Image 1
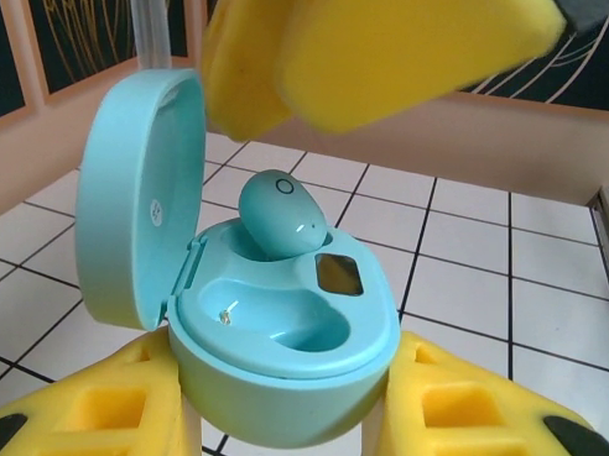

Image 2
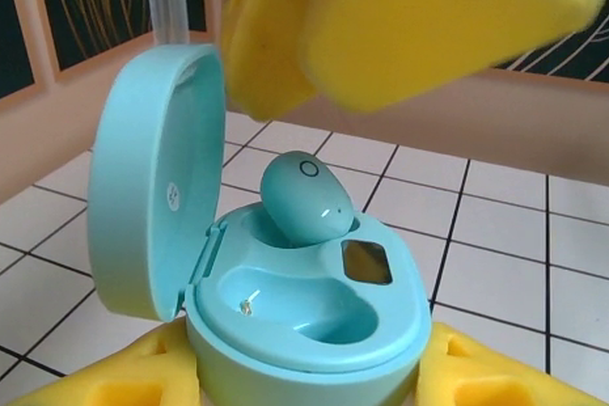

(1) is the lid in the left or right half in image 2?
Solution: left
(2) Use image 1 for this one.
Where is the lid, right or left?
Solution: left
